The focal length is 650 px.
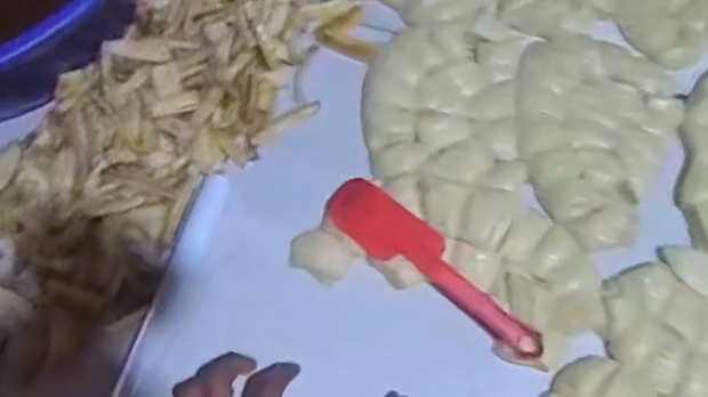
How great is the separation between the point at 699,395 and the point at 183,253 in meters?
0.417

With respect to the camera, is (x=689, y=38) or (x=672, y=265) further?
(x=689, y=38)

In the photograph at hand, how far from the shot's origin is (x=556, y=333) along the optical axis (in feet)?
1.705

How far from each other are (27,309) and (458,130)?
1.263 feet

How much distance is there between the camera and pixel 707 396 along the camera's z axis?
50.2cm

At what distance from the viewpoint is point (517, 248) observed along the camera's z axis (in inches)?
21.17

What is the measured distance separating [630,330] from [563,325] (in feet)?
0.167

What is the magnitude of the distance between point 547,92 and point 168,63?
13.04 inches

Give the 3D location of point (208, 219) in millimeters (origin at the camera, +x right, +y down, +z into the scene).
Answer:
(-119, 17, 532)

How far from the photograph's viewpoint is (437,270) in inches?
20.24

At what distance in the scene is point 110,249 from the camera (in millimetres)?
514

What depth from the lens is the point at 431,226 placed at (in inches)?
20.58

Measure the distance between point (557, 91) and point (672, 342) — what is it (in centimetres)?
23.0

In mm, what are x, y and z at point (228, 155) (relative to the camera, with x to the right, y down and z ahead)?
(-108, -37, 561)

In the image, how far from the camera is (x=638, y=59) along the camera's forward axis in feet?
1.980

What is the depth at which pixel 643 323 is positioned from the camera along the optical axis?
0.510 metres

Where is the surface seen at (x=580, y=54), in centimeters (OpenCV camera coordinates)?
(20.8, -13.2, 59.4)

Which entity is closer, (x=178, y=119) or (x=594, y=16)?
(x=178, y=119)

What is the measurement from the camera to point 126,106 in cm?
52.5

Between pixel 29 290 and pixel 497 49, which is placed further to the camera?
pixel 497 49

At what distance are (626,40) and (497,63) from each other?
133 mm
